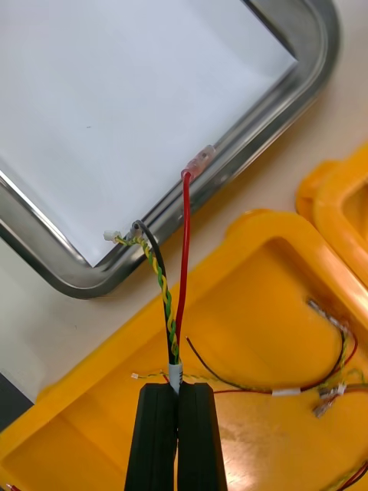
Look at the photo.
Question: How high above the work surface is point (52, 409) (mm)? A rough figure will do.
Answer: 67 millimetres

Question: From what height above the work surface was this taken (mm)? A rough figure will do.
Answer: 237 millimetres

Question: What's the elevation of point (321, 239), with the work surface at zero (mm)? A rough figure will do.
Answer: 66 millimetres

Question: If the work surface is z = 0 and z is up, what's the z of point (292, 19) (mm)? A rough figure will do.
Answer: 19 millimetres

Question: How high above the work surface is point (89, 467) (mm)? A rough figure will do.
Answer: 18 millimetres

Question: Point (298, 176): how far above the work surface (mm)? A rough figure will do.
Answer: 0 millimetres

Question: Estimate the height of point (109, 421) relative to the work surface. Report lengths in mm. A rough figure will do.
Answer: 0 millimetres

